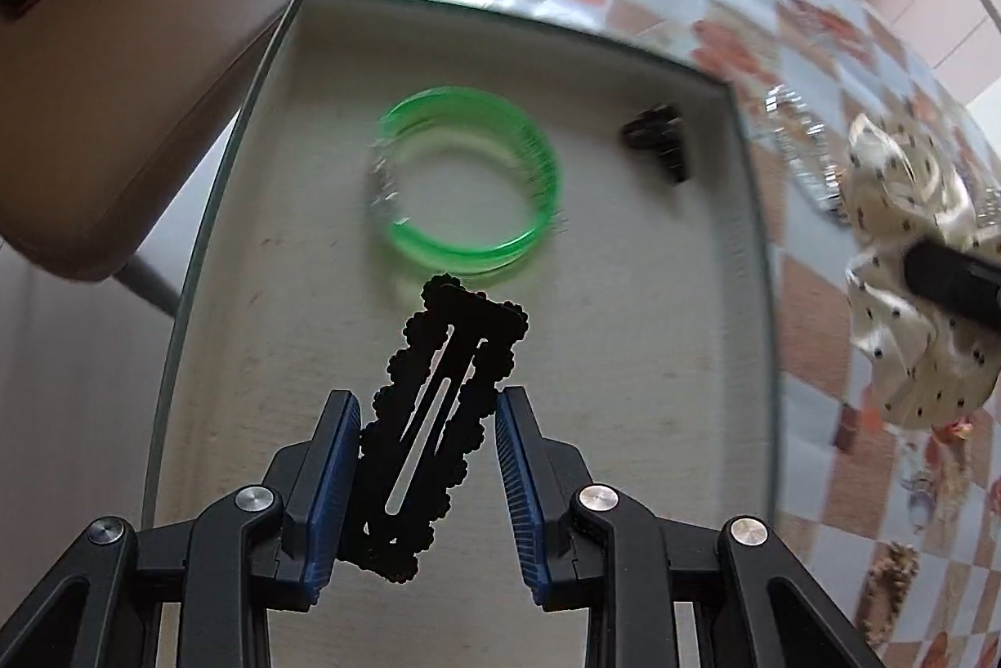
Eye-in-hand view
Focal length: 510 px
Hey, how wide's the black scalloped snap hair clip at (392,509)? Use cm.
~2.7cm
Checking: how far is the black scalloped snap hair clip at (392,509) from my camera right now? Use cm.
~12.0cm
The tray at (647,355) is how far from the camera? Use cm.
~18.6cm
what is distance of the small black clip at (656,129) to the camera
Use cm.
~20.8cm
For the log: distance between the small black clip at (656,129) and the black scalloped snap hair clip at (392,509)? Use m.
~0.192m
